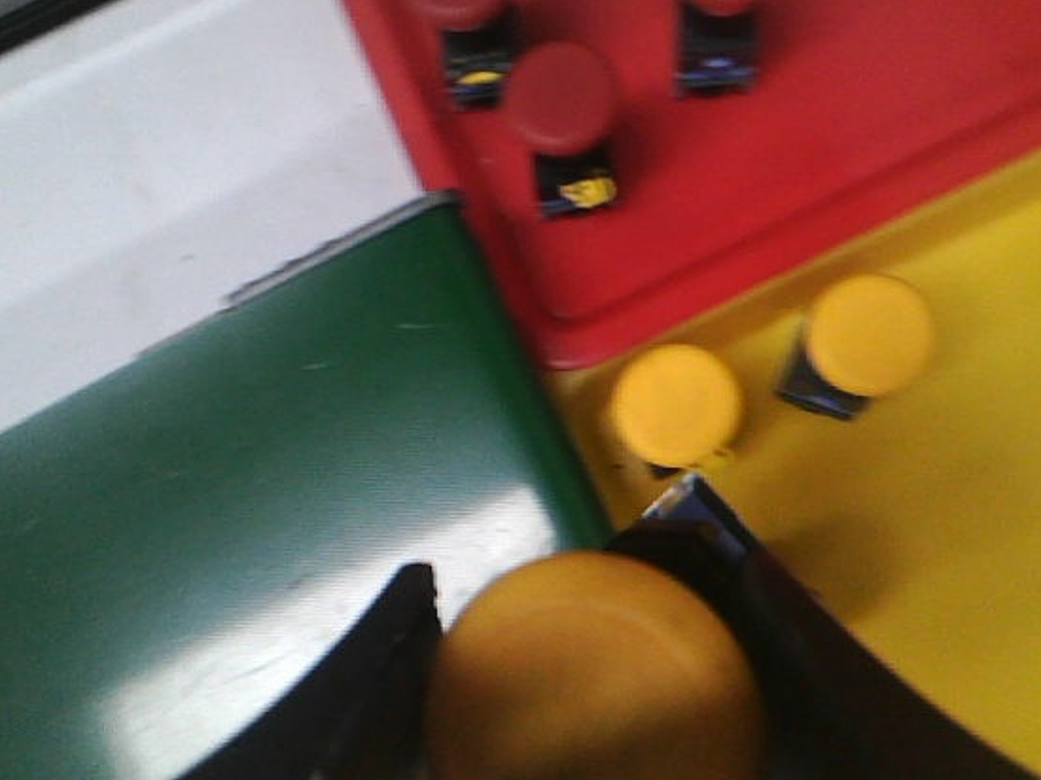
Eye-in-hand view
Is the red button located at x=559, y=101 thinner than 0.8 inches across?
A. No
B. Yes
Answer: A
So in this shot, is the red button located at x=559, y=101 right or left of the yellow button located at x=871, y=337?
A. left
B. right
Answer: A
in the photo, does the red tray located at x=924, y=63 have to go down or up to get to the yellow tray located at x=992, y=527?
A. down
B. up
Answer: A
The yellow tray located at x=992, y=527 stays put; if you carried the red button located at x=559, y=101 there, would you move it right or left across the image?
A. left
B. right
Answer: B
Which horizontal direction does the red tray located at x=924, y=63 take toward the red button located at x=559, y=101 in this image, right or left?
A. right
B. left
Answer: B
From what you can see, is the yellow button located at x=871, y=337 narrow enough to fit between fingers opened to 3 inches?
A. Yes
B. No
Answer: A
With respect to the yellow button located at x=871, y=337, does the red button located at x=559, y=101 appear down or up in the frame?
A. down
B. up
Answer: B
